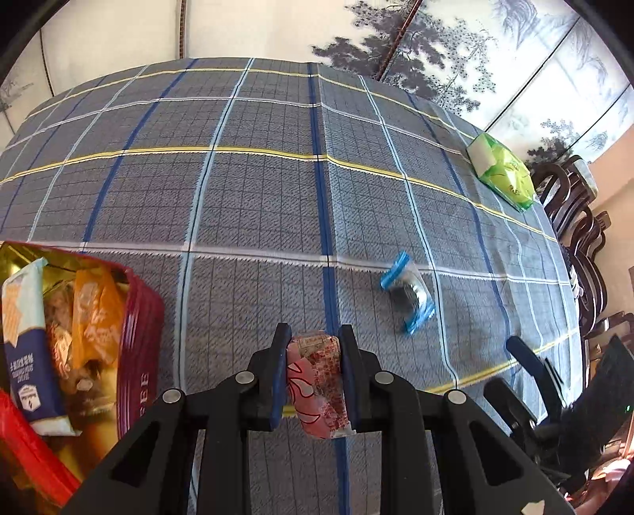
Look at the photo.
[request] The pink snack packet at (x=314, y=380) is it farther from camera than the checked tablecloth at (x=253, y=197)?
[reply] nope
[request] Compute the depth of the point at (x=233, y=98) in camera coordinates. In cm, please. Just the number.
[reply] 24.0
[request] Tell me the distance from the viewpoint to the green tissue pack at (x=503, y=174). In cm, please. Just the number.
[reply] 28.1
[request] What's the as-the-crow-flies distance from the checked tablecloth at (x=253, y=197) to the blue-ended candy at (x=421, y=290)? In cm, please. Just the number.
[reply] 15.1
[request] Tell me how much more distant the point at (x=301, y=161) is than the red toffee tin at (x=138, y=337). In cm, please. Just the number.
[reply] 12.0
